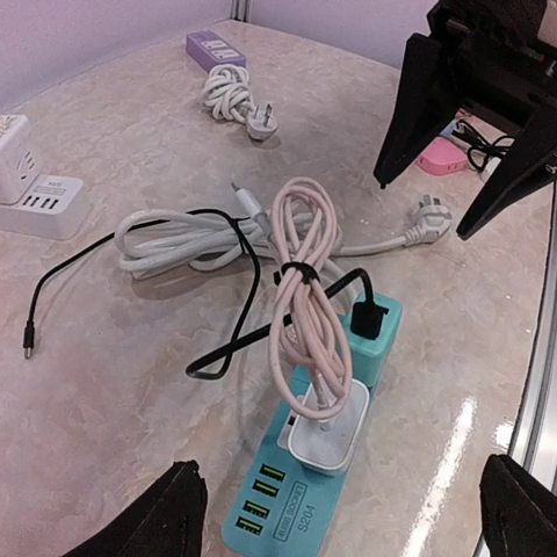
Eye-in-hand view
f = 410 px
[request] The white multi-socket block at pixel (x=12, y=187) sits toward which compass direction, east or west, if this photo was taken with the camera level and looking south?
[reply] east
[request] If I'm looking into the lens and want the white charger moved next to the white multi-socket block at pixel (x=12, y=187), do I move it to my left or right?
[reply] right
[request] If the camera faces along -z, as in OpenGL, which would have the smaller z coordinate, the white charger or the white multi-socket block at pixel (x=12, y=187)?
[reply] the white multi-socket block
[request] A robot must accept the correct claim about distance to the camera. Which does it accept: the white charger is nearer or the white multi-socket block at pixel (x=12, y=187) is nearer?
[reply] the white charger is nearer
